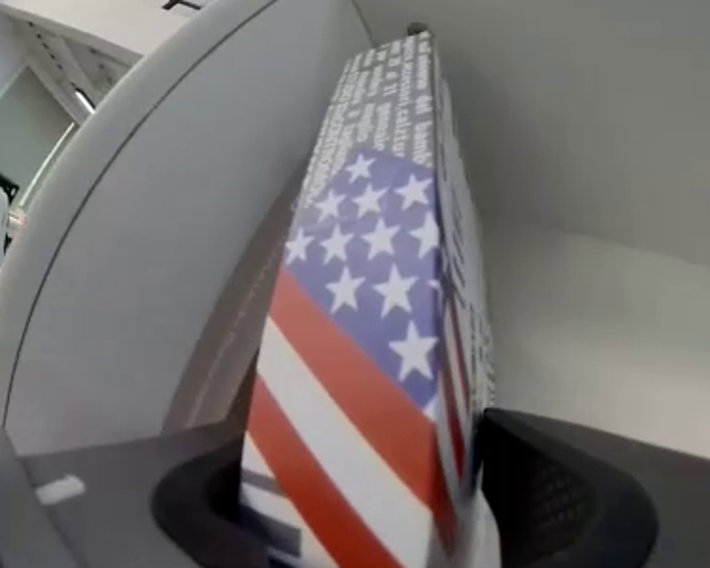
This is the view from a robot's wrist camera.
depth of the book at pixel x=371, y=363
Report lengths in centimeters.
Answer:
Approximately 5.3 cm.
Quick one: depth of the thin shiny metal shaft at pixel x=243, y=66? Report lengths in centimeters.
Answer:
I can't find the thin shiny metal shaft in this picture.
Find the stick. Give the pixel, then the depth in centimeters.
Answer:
No stick in view, so I can't say.
